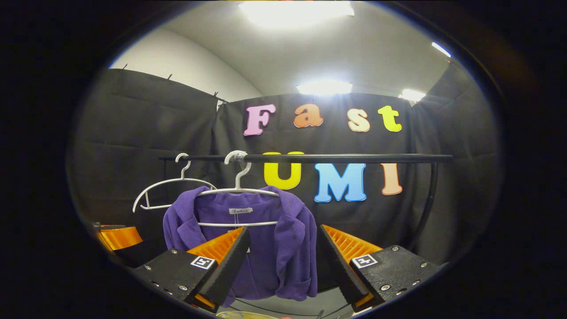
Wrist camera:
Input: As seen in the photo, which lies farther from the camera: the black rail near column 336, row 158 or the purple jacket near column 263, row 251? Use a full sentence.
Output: For the black rail near column 336, row 158 versus the purple jacket near column 263, row 251, the deeper object is the purple jacket.
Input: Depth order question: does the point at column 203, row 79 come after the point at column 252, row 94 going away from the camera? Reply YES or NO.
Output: NO.
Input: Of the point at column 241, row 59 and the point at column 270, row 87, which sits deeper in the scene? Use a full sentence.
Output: Looking at the point at column 241, row 59 and the point at column 270, row 87, the one further back is the point at column 270, row 87.
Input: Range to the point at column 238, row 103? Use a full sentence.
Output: Measured from the camera, the point at column 238, row 103 is 129 centimetres away.
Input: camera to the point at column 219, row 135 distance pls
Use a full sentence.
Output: Seen from the camera, the point at column 219, row 135 lies at a depth of 120 centimetres.
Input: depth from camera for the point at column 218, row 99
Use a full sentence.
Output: In camera coordinates, the point at column 218, row 99 has a depth of 134 centimetres.
